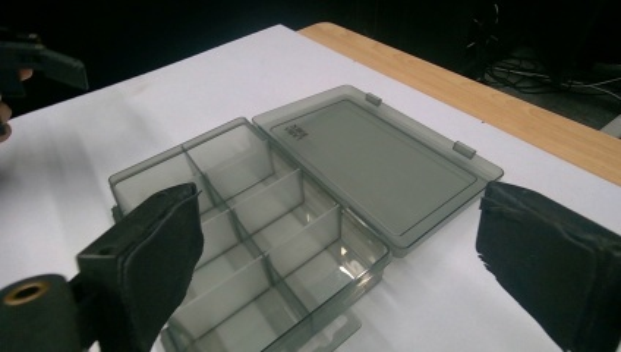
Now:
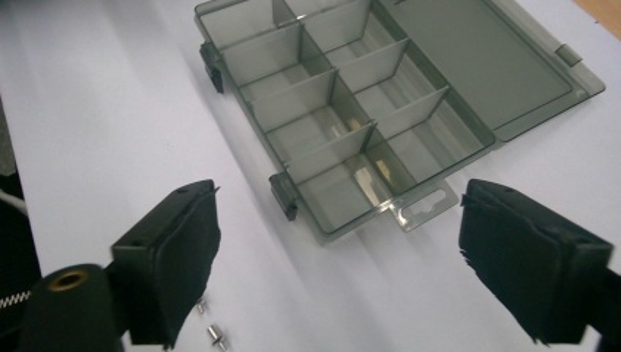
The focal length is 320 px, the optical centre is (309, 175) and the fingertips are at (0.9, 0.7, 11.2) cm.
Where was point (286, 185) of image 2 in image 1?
[182, 343]
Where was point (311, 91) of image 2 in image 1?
[218, 232]
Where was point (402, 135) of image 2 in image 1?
[317, 258]
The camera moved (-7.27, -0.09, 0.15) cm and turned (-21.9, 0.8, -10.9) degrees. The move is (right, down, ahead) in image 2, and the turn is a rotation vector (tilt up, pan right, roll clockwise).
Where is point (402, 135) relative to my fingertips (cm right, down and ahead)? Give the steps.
Match in image 1: (317, 258)
Lens distortion: small
Corrected for the turn = (317, 258) rotated by (21.9, -0.8, 10.9) degrees = (308, 134)
Disparity in x = 308 − 402 = -94 px
Pixels from centre = 308 − 309 = -1 px
Depth = (focal length × move right − pixels from centre × move ahead) / disparity = (320 × (-7.27) − (-1) × 0.15) / (-94) = (-2326.4 − (-0.15)) / (-94) = -2326.25 / (-94) = 24.7 cm
Right of the camera = (x − centre x) × depth / focal length = (402 − 309) × 24.7 / 320 = 7.2 cm
Down from the camera = (y − centre y) × depth / focal length = (135 − 175) × 24.7 / 320 = -3.1 cm
From the fingertips = (right, down, depth) − fingertips = (7.2, -3.1, 24.7) − (0.9, 0.7, 11.2) = (6.3, -3.8, 13.5) cm
Between the fingers? no
